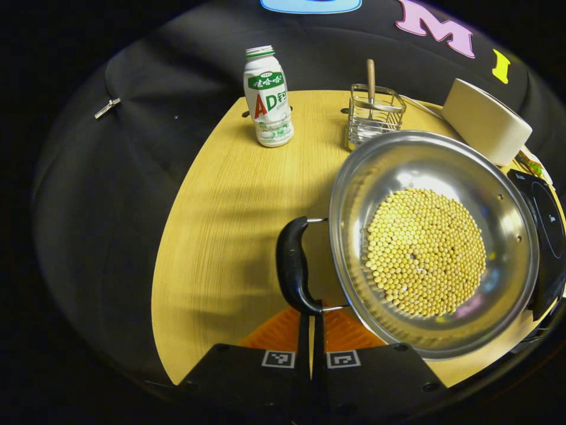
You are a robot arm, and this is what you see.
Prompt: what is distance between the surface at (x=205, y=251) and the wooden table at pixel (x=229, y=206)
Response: Best guess: 7.2 centimeters.

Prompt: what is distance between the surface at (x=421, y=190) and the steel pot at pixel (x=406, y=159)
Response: Best guess: 5.3 centimeters.

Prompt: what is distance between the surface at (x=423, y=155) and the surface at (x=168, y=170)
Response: Best guess: 67.6 centimeters.

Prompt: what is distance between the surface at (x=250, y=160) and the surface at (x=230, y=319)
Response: Best guess: 24.6 centimeters.

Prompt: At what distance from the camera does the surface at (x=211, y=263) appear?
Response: Maybe 20.3 centimeters.

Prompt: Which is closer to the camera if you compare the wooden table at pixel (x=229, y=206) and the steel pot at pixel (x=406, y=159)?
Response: Should be the steel pot.

